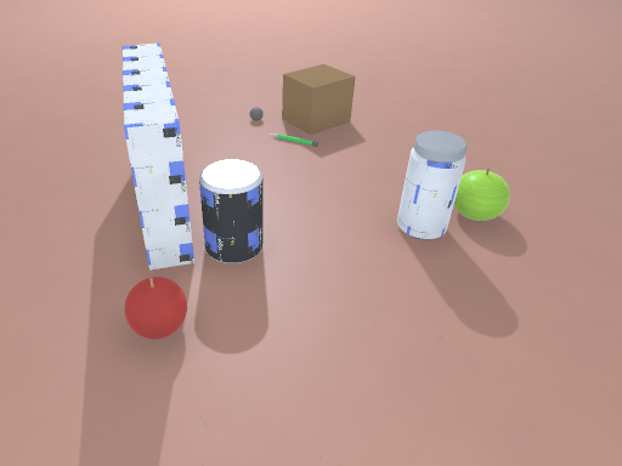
Input: Tell me the distance between the camera and the jar at (431, 183).
Output: 588 millimeters.
Input: Which sits in front relative to the camera, the can at (232, 210) or the box at (317, 98)?
Output: The can.
Input: Could you check which is nearer to the camera, point (444, 265) or point (163, 158)?
Output: Point (163, 158).
Input: Work out how far point (204, 279) is from the camera's viewpoint.
Output: 557 millimeters.
Input: depth from camera for point (248, 248)
Output: 571 millimeters.
Input: For this image, is the camera closer to point (169, 296) or not, when compared with point (219, 254)?
Output: Yes.
Input: Need depth of point (469, 72) from the camera.
Output: 1177 millimeters.
